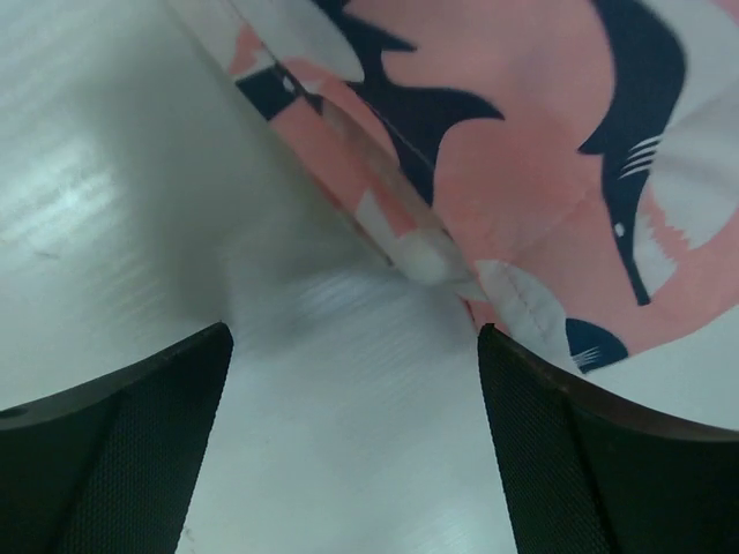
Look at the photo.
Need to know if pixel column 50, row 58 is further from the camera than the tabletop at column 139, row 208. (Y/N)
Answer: N.
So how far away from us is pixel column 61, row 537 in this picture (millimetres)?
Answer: 73 mm.
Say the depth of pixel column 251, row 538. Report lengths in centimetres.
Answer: 20.6 cm or so.
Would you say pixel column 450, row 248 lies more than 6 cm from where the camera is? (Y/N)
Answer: Y.
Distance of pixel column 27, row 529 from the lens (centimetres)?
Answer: Somewhere near 6.6 cm.
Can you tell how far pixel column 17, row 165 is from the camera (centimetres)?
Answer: Maybe 11.7 cm.
